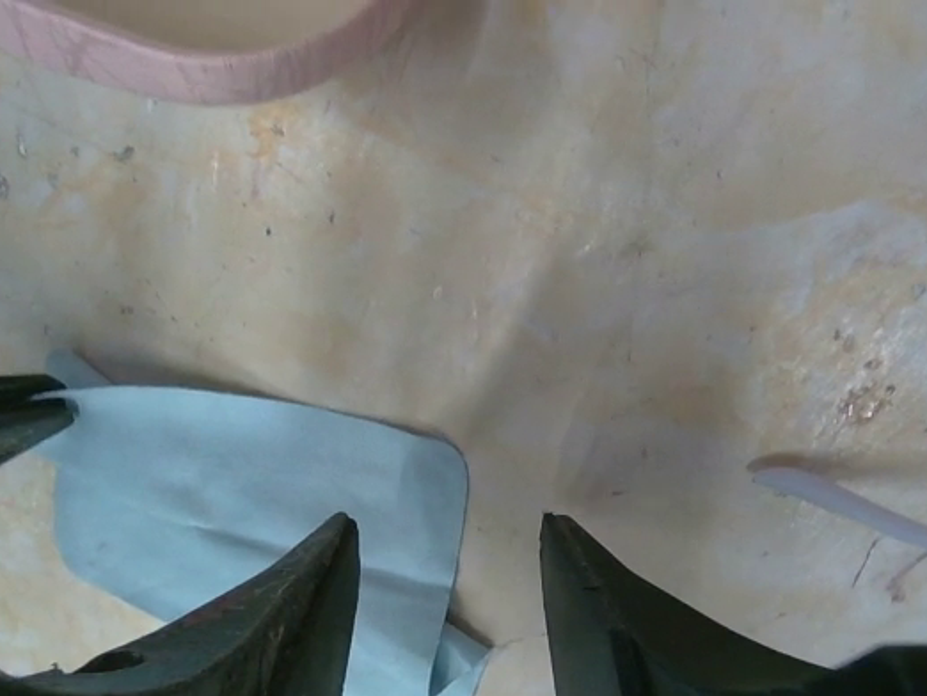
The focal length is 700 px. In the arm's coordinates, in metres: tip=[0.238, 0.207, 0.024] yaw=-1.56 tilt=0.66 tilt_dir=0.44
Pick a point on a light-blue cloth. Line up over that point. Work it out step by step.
Light-blue cloth: pixel (189, 489)
Where the gripper would land: (473, 502)
Error right in the image ≈ -0.080 m
Error up in the image ≈ -0.006 m
Image right, in the arm's axes = (cos(yaw), sin(yaw)) = (cos(-1.56), sin(-1.56)) = (0.011, -1.000)
Image up, in the arm's axes = (-sin(yaw), cos(yaw)) = (1.000, 0.011)
Move = error right * image right + error up * image up = -0.080 * (0.011, -1.000) + (-0.006) * (1.000, 0.011) = (-0.007, 0.080) m
Goal = tip + move = (0.238, 0.207) + (-0.007, 0.080) = (0.231, 0.287) m
Length of the move = sqrt((-0.007)^2 + 0.080^2) = 0.080 m
Lined up before the move (within 0.02 m)? 0.080 >= 0.02, so no
